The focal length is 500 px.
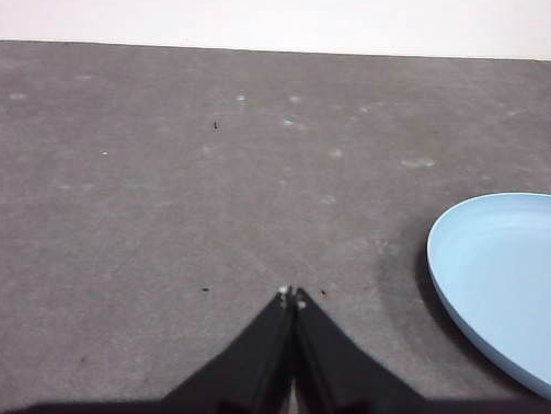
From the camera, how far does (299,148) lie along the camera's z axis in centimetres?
48.4

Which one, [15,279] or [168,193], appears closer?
[15,279]

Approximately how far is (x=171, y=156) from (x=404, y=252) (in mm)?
229

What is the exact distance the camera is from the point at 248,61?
0.709 metres

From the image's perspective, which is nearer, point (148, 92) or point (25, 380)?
point (25, 380)

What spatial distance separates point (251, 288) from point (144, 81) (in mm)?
395

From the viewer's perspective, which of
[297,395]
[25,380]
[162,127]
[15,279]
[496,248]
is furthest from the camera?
[162,127]

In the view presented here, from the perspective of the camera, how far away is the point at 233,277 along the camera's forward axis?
0.320 meters

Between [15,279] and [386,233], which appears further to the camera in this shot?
[386,233]

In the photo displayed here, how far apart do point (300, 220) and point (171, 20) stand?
1.565 feet

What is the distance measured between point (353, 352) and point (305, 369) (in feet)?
0.038

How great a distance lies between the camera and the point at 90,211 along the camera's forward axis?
374mm

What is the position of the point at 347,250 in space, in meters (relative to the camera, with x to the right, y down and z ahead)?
(0.051, 0.031, 0.350)

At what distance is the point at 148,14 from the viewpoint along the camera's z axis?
0.720 m

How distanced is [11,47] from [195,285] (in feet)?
1.866

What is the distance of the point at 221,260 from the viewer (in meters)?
0.334

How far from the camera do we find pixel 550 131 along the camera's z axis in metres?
0.549

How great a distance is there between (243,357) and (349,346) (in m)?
0.021

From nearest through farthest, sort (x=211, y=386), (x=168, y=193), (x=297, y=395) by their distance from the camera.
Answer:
1. (x=211, y=386)
2. (x=297, y=395)
3. (x=168, y=193)

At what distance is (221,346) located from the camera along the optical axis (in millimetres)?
272

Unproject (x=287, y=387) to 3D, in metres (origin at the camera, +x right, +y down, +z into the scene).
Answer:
(0.003, 0.042, 0.116)

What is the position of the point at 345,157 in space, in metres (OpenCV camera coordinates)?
(0.067, -0.048, 0.473)

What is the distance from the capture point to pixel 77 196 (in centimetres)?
39.1
